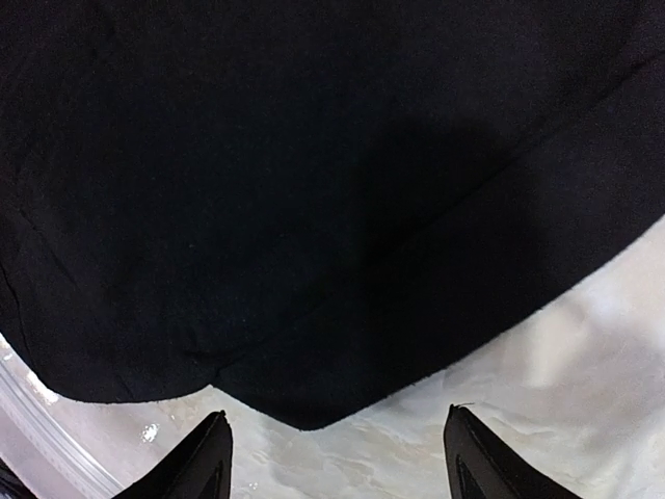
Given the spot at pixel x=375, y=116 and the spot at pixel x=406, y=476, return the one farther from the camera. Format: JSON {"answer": "spot at pixel x=406, y=476"}
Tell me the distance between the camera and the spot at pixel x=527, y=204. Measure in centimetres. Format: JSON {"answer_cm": 8.1}
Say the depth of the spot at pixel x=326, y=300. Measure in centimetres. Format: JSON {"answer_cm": 10.2}
